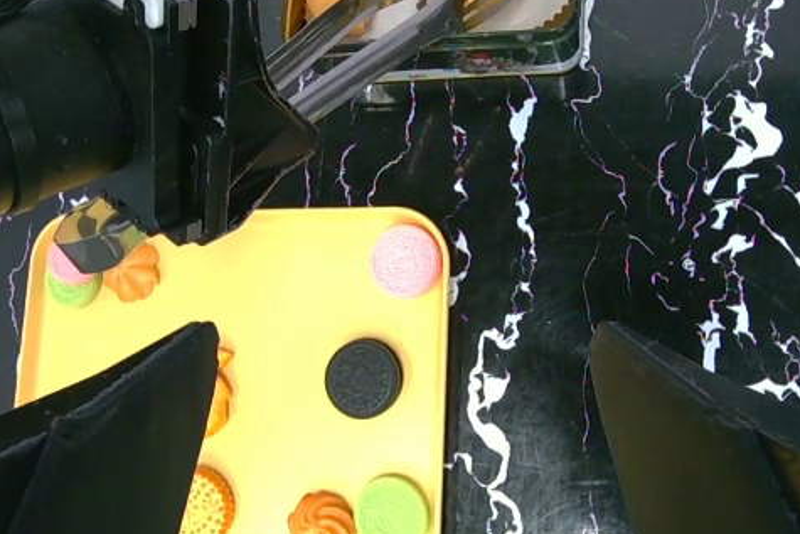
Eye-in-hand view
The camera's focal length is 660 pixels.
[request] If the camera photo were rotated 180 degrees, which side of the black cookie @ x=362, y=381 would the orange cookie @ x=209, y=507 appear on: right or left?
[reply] right
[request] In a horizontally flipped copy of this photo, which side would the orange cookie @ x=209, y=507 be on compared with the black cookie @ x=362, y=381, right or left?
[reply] right
